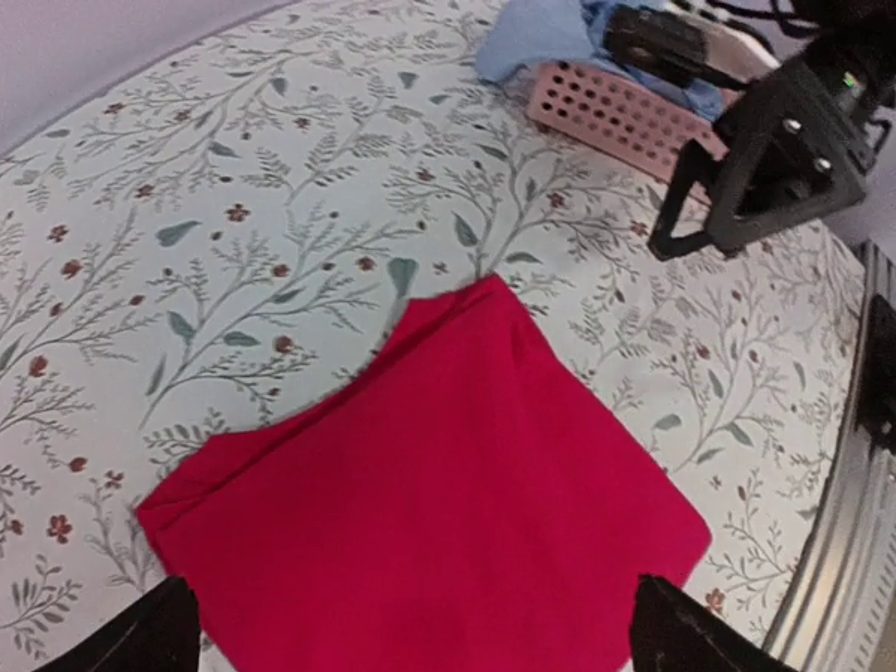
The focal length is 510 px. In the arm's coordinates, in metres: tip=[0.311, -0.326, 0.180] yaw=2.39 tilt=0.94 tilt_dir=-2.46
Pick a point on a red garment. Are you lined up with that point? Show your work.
Red garment: pixel (425, 547)
Where the gripper would land if lowered vertically: (355, 602)
Offset right in the image ≈ 0.035 m
Offset up in the image ≈ 0.030 m
Image right, in the arm's axes = (cos(yaw), sin(yaw)) = (cos(2.39), sin(2.39)) = (-0.731, 0.683)
Image up, in the arm's axes = (-sin(yaw), cos(yaw)) = (-0.683, -0.731)
Move = offset right * image right + offset up * image up = 0.035 * (-0.731, 0.683) + 0.030 * (-0.683, -0.731) = (-0.046, 0.002) m
Goal = tip + move = (0.311, -0.326) + (-0.046, 0.002) = (0.265, -0.324) m
Distance to move = sqrt((-0.046)^2 + 0.002^2) = 0.046 m
Lined up (within 0.02 m)? 0.046 >= 0.02, so no
